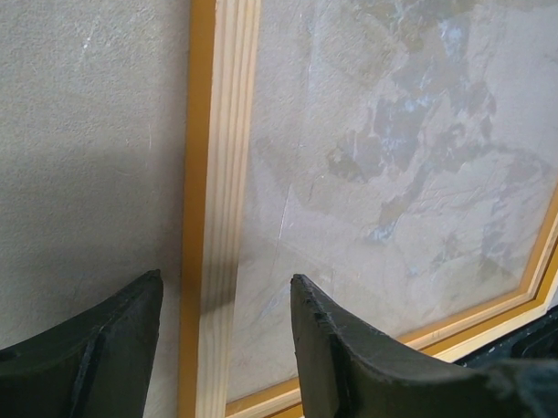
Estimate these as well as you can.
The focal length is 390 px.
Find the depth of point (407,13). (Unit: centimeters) 17.5 cm
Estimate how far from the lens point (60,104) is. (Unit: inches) 4.3 in
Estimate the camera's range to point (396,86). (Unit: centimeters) 18.6 cm
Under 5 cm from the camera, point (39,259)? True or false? False
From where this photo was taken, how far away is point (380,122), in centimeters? 18.8 cm
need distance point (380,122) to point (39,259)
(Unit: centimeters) 15.2 cm
